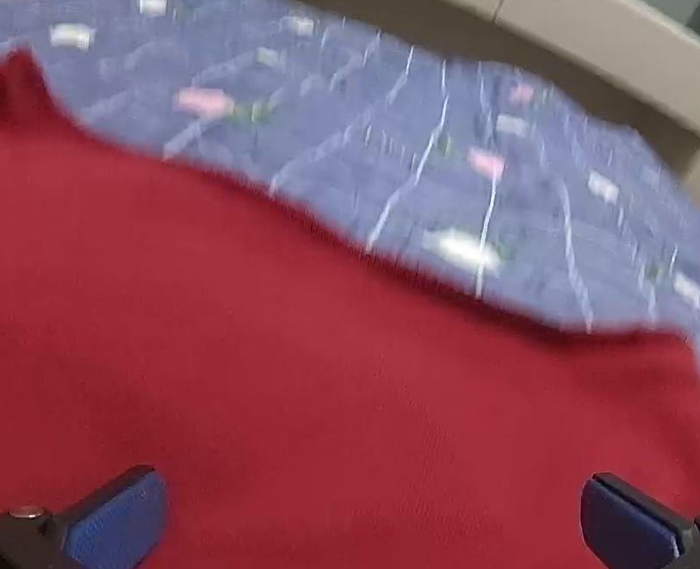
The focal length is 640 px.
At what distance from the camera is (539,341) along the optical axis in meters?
0.278

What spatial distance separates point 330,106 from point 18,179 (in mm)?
378

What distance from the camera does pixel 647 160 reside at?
1.011m

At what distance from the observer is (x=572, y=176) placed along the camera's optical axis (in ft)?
2.282

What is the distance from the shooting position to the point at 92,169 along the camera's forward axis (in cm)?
25.1

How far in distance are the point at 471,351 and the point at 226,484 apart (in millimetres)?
130

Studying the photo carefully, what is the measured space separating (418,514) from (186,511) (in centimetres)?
6.4

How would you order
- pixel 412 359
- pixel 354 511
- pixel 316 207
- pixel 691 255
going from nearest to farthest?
pixel 354 511 < pixel 412 359 < pixel 316 207 < pixel 691 255

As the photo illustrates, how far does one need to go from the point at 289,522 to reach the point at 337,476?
0.023m

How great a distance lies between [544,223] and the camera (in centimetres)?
49.5

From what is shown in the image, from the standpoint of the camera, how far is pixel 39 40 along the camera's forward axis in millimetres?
450

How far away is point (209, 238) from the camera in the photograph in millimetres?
244

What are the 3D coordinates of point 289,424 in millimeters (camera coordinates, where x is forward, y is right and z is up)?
(181, -17, -40)

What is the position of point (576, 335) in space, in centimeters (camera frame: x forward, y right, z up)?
(27.7, 10.2, -2.2)

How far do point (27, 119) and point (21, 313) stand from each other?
151 millimetres

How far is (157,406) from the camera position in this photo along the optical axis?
167 millimetres

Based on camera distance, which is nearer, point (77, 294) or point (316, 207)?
point (77, 294)

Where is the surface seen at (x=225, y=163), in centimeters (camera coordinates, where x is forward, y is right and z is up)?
(36.6, -7.3, 7.1)

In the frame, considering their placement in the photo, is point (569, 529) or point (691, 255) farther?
point (691, 255)

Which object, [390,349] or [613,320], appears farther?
[613,320]

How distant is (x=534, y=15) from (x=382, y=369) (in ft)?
4.904

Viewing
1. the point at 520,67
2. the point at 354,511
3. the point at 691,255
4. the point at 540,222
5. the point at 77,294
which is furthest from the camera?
the point at 520,67

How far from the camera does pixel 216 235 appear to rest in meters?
0.249
